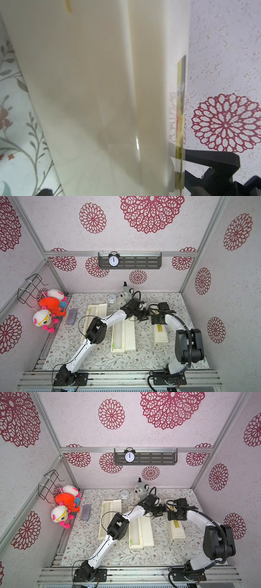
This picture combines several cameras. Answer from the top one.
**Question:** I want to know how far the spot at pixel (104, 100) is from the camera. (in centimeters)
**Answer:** About 8.4 centimeters from the camera.

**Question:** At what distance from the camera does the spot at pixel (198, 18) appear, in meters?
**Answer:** Somewhere near 0.369 meters.

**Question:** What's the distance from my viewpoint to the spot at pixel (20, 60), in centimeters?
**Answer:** It's about 10.8 centimeters away.

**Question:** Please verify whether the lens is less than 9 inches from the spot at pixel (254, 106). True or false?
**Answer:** False.

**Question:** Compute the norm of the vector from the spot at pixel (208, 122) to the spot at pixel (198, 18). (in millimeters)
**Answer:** They're about 251 millimeters apart.

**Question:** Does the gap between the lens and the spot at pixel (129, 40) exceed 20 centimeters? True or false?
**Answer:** False.

